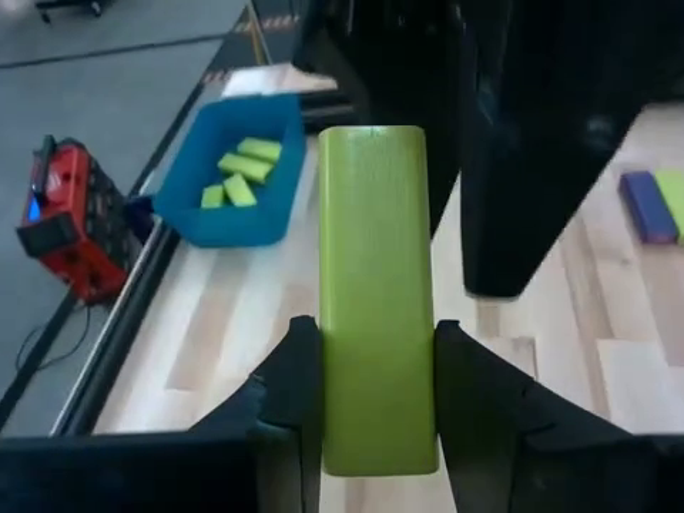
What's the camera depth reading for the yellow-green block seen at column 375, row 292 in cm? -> approximately 10.0 cm
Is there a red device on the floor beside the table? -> Yes, there is a red device with black parts on the floor to the left of the table.
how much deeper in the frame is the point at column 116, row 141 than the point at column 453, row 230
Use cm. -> approximately 190.5 cm
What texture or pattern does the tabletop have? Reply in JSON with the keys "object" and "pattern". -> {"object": "tabletop", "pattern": "wood grain in light and darker strips"}
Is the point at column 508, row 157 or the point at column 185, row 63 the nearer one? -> the point at column 508, row 157
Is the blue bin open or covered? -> The blue bin is open at the top.
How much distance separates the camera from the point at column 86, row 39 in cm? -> approximately 336.7 cm
